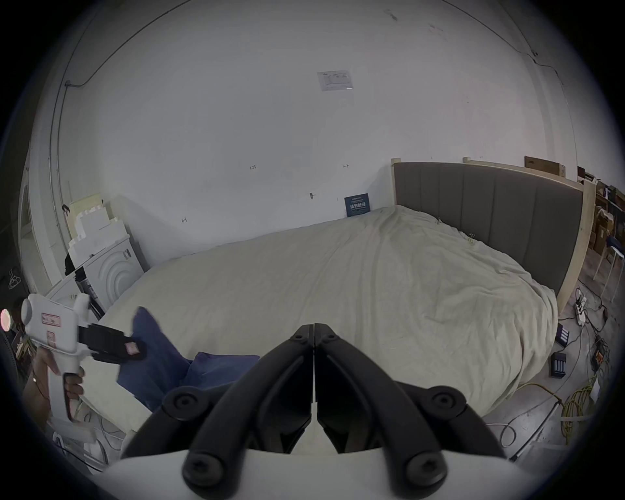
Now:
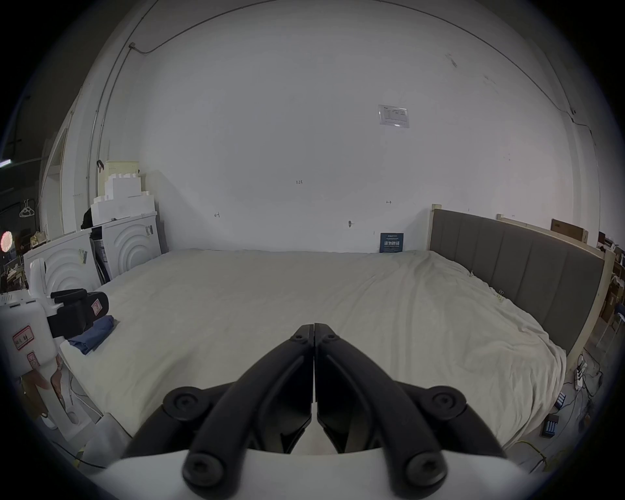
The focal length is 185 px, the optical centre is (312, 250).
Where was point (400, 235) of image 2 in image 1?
[365, 196]
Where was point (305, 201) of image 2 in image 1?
[263, 185]
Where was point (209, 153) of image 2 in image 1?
[162, 163]
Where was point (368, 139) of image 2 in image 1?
[312, 109]
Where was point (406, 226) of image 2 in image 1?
[368, 185]
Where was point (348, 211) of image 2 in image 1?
[306, 184]
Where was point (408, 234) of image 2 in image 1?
[372, 193]
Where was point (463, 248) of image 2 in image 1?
[426, 197]
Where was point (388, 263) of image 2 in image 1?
[355, 226]
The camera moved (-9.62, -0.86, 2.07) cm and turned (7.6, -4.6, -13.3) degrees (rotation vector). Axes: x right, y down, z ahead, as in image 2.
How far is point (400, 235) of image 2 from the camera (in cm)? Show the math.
Same point in image 1: (365, 196)
Lens distortion: too large to triangulate
Estimated depth ≈ 123.2 cm
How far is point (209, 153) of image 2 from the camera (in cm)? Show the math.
Same point in image 1: (162, 163)
Lens distortion: too large to triangulate
Estimated depth ≈ 114.9 cm
